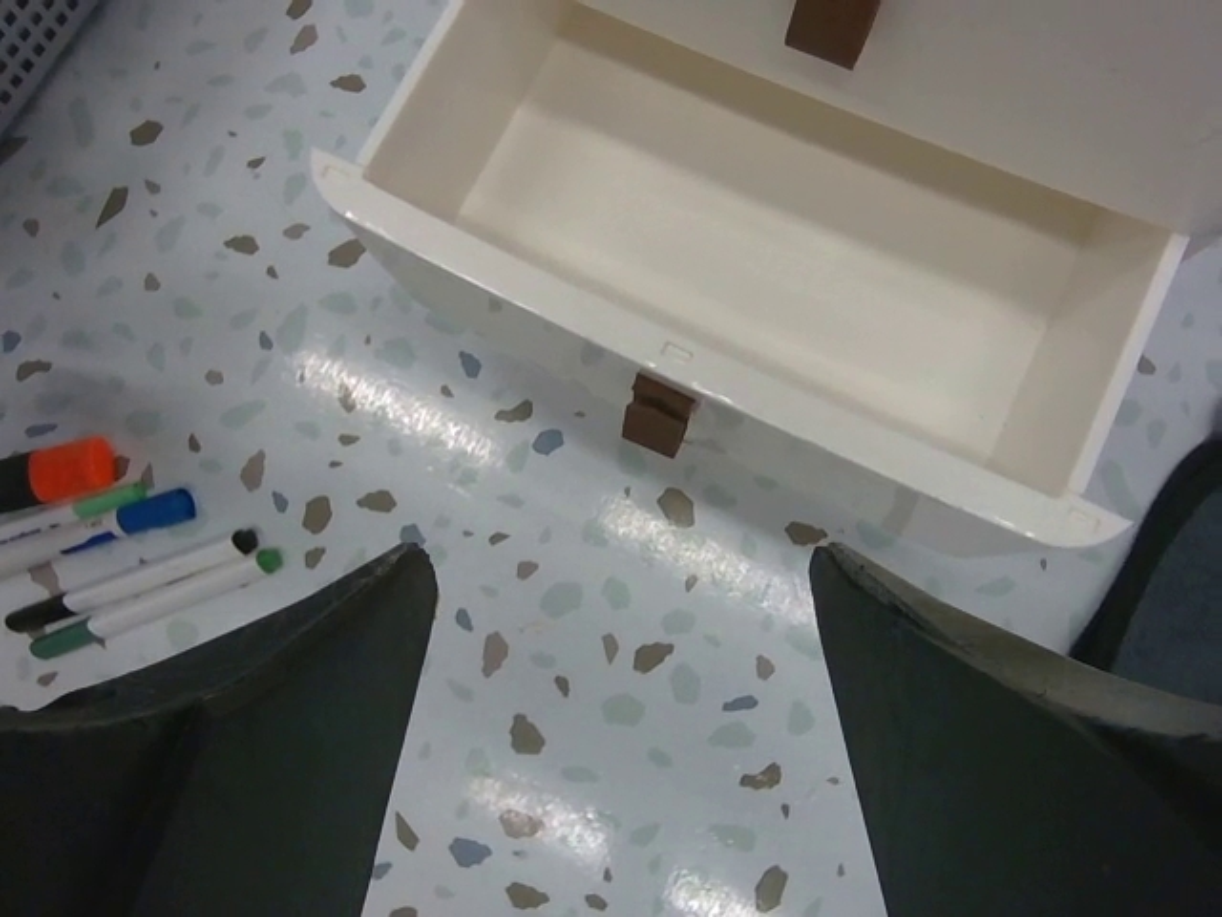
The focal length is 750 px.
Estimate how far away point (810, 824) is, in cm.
33.6
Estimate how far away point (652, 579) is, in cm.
35.8
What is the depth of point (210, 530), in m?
0.371
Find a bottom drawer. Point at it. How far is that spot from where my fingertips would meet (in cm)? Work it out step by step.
Where the fingertips would meet: pixel (619, 560), depth ≈ 14.9 cm
Bottom drawer: pixel (936, 316), depth ≈ 28.5 cm
Ahead = object depth - fingertip depth = 28.5 - 14.9 = 13.6 cm
Right of the fingertips ≈ 12.0 cm
Down from the fingertips ≈ -7.7 cm
Straight-line distance = sqrt(ahead^2 + right^2 + down^2) = sqrt(13.6^2 + 12.0^2 + (-7.7)^2) = 19.7 cm
